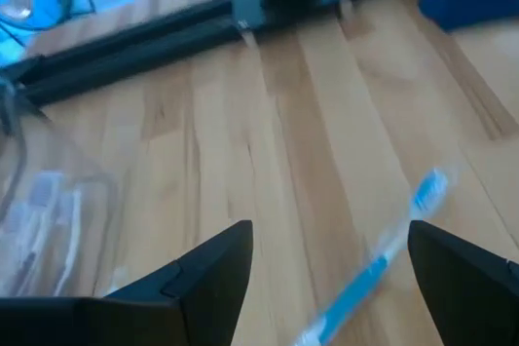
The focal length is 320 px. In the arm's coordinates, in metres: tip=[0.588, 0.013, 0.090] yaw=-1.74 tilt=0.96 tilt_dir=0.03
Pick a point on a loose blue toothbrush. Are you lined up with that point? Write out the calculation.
Loose blue toothbrush: at (373, 268)
Going straight down, the gripper lands at: (367, 295)
Offset right in the image ≈ 0.006 m
Offset up in the image ≈ 0.015 m
Image right, in the arm's axes = (cos(yaw), sin(yaw)) = (cos(-1.74), sin(-1.74)) = (-0.168, -0.986)
Image up, in the arm's axes = (-sin(yaw), cos(yaw)) = (0.986, -0.168)
Move = offset right × image right + offset up × image up = 0.006 × (-0.168, -0.986) + 0.015 × (0.986, -0.168) = (0.014, -0.008) m
Goal = tip + move = (0.588, 0.013) + (0.014, -0.008) = (0.602, 0.005) m
Distance to move = √(0.014² + (-0.008)²) = 0.016 m
Lined up (within 0.02 m)? 0.016 < 0.02, so yes
